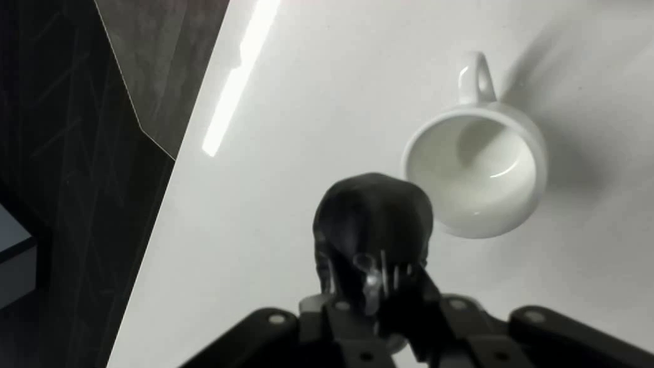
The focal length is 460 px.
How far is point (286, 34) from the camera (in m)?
0.274
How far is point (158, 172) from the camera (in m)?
1.704
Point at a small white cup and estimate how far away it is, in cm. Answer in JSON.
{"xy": [475, 172], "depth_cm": 24.2}
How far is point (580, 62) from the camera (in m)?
0.202
